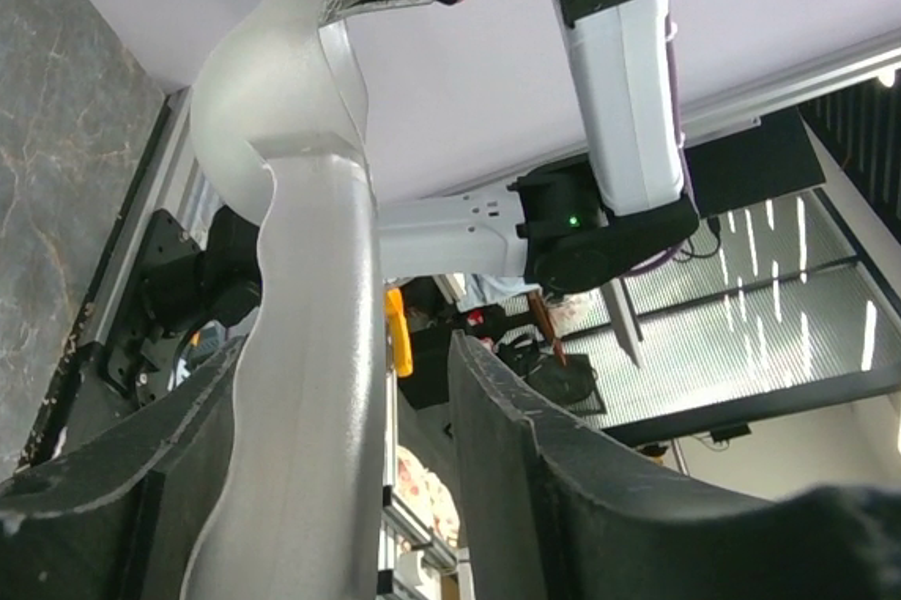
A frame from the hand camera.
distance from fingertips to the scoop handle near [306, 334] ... 0.018 m
